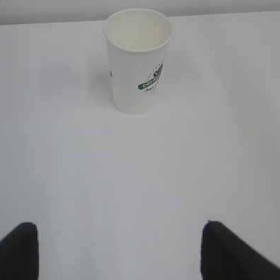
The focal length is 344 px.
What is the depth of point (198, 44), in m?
0.59
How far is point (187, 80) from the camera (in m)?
0.53
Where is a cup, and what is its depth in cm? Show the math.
Pixel: (138, 60)
Endpoints: (109, 61), (164, 61)
Apparent size = 164 - 109 = 55 px
True size ≈ 6.8 cm
Depth = focal length × true size / apparent size = 344 × 6.8 / 55 = 42.5 cm
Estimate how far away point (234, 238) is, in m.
0.10
